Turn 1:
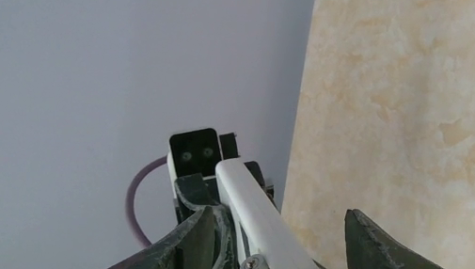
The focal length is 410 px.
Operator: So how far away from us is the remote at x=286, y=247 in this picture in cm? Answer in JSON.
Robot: {"value_cm": 15.3}
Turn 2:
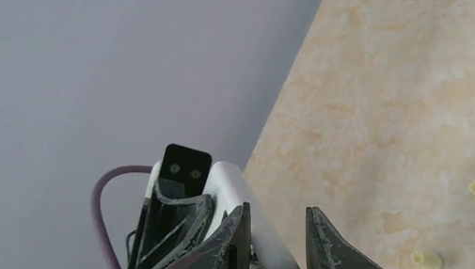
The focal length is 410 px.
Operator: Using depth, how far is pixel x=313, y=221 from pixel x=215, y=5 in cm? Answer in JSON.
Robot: {"value_cm": 64.8}
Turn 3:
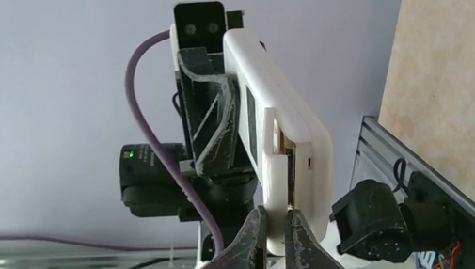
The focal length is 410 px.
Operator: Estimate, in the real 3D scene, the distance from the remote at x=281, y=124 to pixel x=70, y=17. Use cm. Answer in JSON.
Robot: {"value_cm": 59.4}
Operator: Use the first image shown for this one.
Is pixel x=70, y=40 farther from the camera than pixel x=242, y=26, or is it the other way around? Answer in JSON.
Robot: {"value": "pixel x=242, y=26"}
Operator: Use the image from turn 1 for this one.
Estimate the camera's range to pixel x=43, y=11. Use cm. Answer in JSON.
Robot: {"value_cm": 60.0}
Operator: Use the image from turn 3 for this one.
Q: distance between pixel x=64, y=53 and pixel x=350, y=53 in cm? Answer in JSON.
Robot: {"value_cm": 46.7}
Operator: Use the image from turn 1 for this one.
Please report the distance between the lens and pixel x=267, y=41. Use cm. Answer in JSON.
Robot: {"value_cm": 74.1}
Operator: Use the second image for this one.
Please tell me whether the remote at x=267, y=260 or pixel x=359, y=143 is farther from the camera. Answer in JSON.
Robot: {"value": "pixel x=359, y=143"}
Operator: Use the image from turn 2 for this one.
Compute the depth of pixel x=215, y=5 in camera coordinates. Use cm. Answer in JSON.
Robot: {"value_cm": 72.2}
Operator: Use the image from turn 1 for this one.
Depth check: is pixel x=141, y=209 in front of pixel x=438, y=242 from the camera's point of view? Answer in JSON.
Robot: {"value": false}
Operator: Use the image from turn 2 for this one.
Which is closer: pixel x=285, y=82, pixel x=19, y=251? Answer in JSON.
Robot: {"value": "pixel x=19, y=251"}
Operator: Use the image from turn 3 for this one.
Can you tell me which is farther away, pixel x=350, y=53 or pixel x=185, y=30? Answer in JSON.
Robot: {"value": "pixel x=350, y=53"}
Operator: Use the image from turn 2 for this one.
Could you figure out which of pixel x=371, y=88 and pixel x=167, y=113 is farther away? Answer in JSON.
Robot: {"value": "pixel x=167, y=113"}
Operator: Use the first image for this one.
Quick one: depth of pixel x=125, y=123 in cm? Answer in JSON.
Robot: {"value_cm": 66.5}
